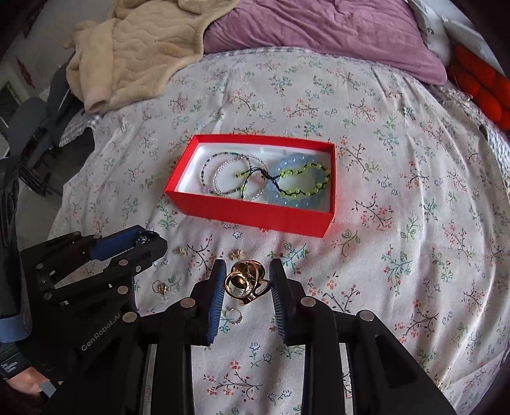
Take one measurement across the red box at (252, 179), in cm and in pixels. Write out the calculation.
Physical size: about 10.8 cm
Endpoints: (246, 225), (259, 135)
Size in the image = sqrt((259 - 246)^2 + (225 - 135)^2) = 91 px
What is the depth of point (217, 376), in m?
0.154
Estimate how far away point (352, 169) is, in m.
0.236
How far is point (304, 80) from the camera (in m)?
0.301
